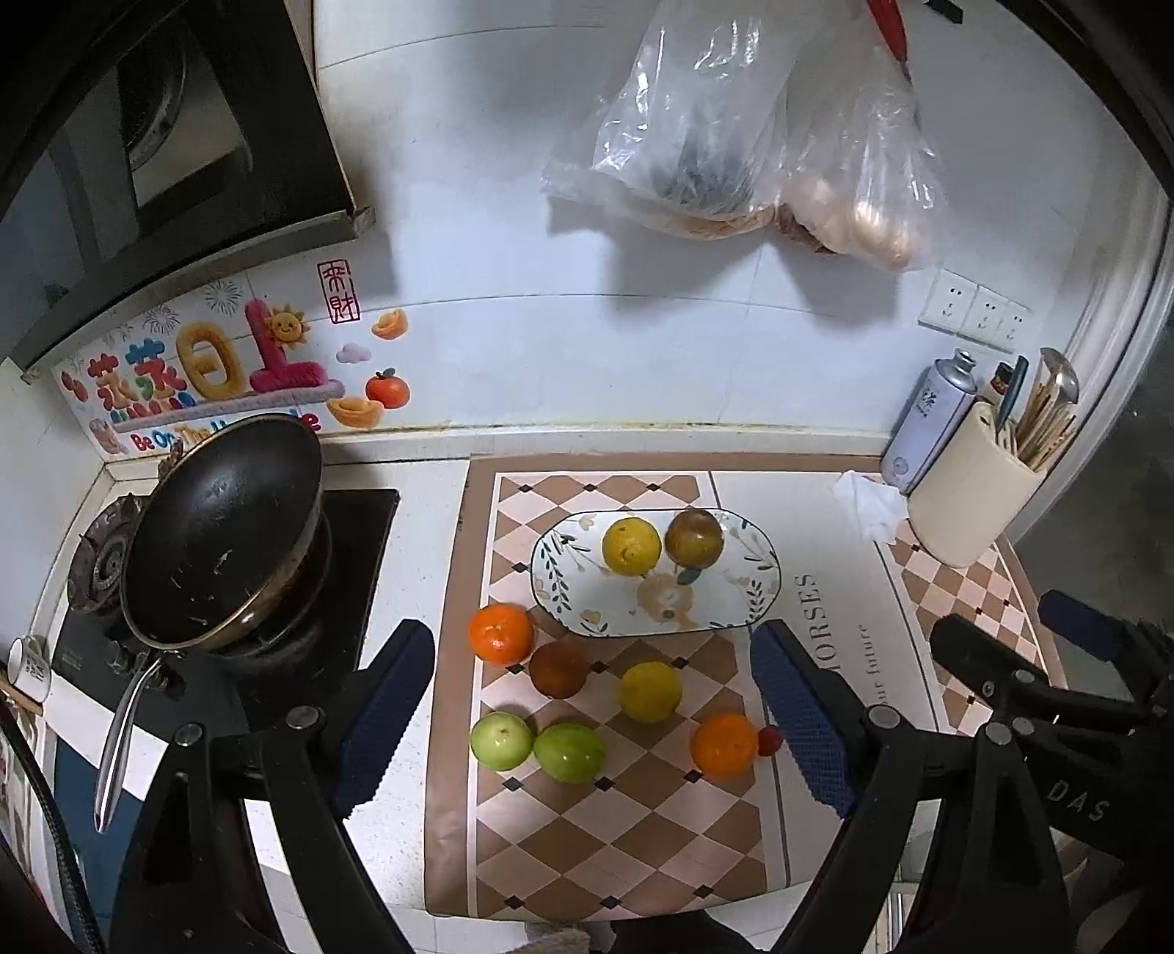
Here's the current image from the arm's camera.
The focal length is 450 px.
Which of the yellow fruit near <650, 692> or the brown-green apple would a wiper moving upward from the image's bottom border reach sooner? The yellow fruit.
Would pushing the black wok to the left, as seen from the camera, move it toward the yellow fruit near <650, 692>? No.
Would a small pan to the left move the black wok closer to the edge of the picture? No.
